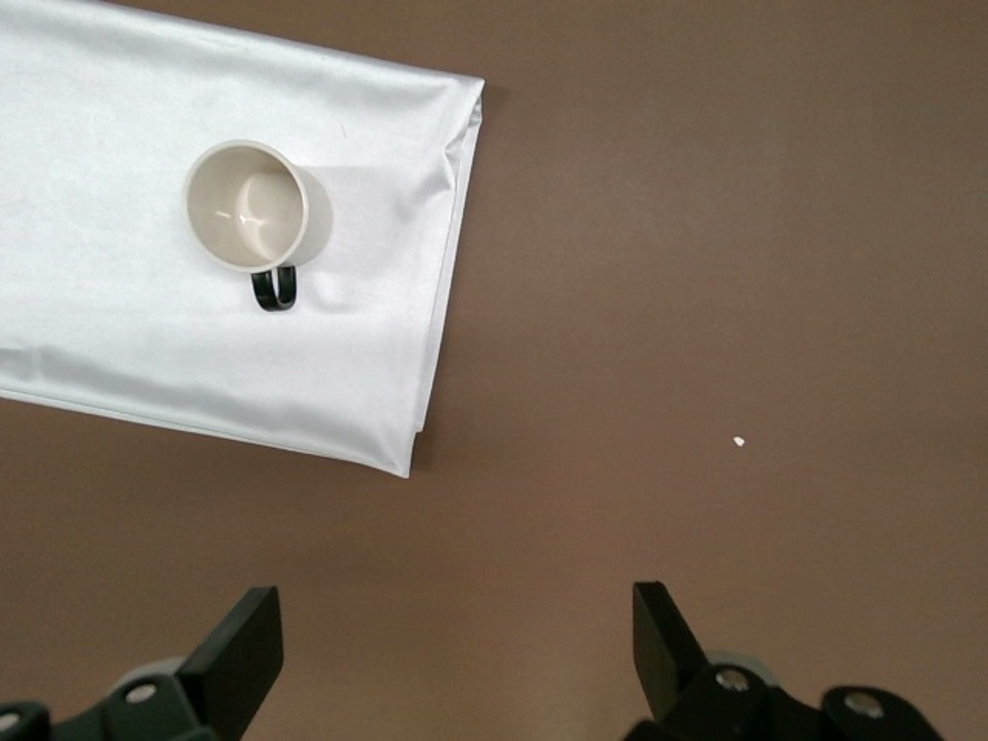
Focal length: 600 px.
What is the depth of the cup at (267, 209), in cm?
47.1
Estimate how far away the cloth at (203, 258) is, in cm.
51.9
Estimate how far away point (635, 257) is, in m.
0.524
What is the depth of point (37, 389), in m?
0.534
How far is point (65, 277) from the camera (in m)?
0.523
